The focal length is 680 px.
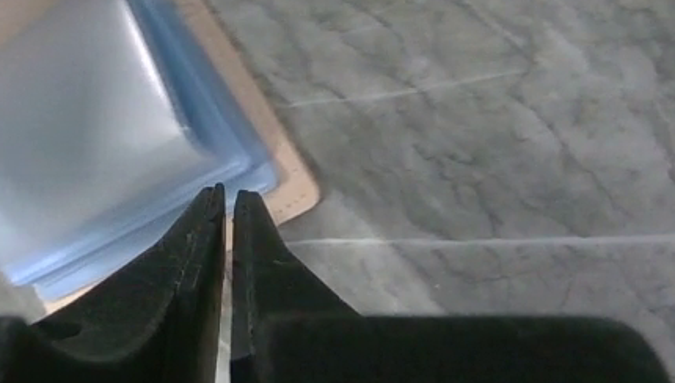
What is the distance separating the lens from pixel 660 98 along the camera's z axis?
0.153m

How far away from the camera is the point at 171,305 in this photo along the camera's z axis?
0.083 metres

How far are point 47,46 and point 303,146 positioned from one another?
7.4 centimetres

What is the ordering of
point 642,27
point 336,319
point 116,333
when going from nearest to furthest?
1. point 336,319
2. point 116,333
3. point 642,27

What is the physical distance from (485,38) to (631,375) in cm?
13.1

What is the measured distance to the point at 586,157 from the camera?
16.2 centimetres

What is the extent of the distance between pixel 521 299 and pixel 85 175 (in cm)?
11.7

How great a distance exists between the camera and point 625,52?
0.151 meters

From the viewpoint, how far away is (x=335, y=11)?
16.1cm

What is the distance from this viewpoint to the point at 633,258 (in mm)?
170

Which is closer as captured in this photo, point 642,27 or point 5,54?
point 642,27

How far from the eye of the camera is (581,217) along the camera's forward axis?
0.168 metres

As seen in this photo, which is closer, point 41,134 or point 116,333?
point 116,333

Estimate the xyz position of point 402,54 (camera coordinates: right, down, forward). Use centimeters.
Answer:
(1.5, -3.3, 16.2)

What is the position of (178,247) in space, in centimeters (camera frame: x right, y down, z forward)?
(-2.5, 0.9, 10.5)

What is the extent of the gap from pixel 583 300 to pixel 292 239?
74 millimetres

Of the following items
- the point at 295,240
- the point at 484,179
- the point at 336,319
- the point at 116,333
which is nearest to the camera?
the point at 336,319

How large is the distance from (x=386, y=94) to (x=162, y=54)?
5.6 cm

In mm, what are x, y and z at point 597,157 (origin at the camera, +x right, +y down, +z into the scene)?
(58, -8, 162)

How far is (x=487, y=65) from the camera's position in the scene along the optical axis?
159mm

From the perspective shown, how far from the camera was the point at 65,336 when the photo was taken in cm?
6.8

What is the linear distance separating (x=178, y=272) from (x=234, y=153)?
0.252 feet
